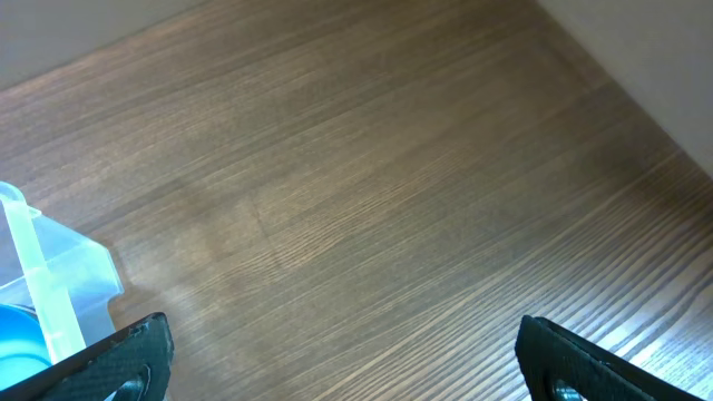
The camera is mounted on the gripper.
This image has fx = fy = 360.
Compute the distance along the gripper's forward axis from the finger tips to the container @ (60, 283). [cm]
13.4

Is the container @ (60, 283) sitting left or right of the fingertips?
left

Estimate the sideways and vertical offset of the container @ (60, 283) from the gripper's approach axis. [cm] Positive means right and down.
(-21.0, 9.0)

